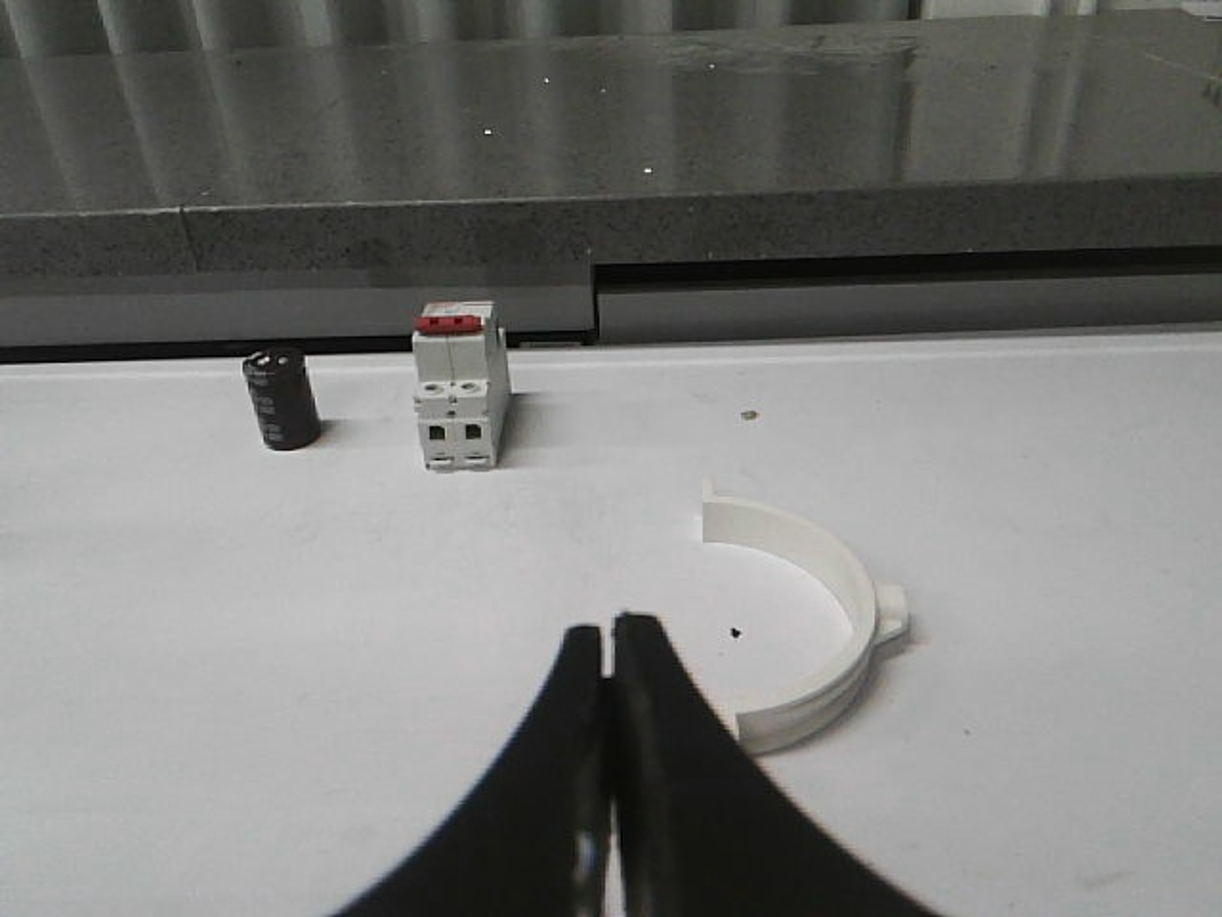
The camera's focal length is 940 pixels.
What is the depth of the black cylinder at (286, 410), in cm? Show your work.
Real size ≈ 5.3 cm
Endpoints: (268, 348), (297, 447)
Size in the image = √((297 - 268)² + (447 - 348)²) = 103 px
Depth = focal length × real size / size in the image = 940 × 5.3 / 103 = 48.4 cm
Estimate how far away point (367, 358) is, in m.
0.58
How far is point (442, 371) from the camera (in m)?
0.46
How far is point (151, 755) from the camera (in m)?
0.33
